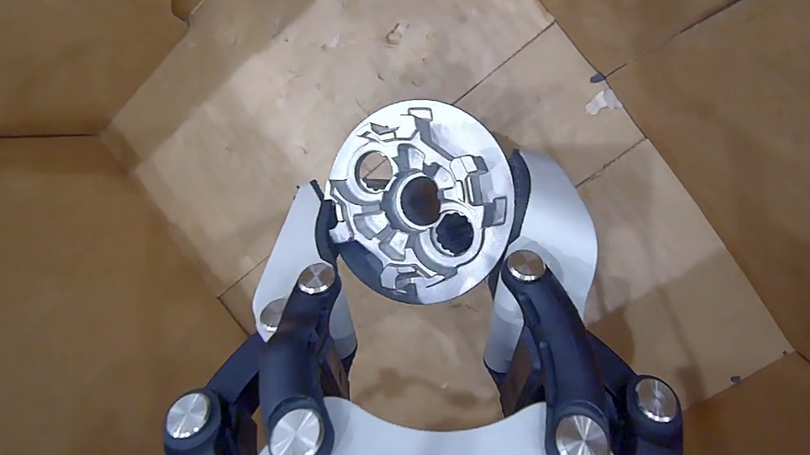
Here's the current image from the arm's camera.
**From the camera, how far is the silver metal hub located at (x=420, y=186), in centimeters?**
11

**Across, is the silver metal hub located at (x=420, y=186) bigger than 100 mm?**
nope

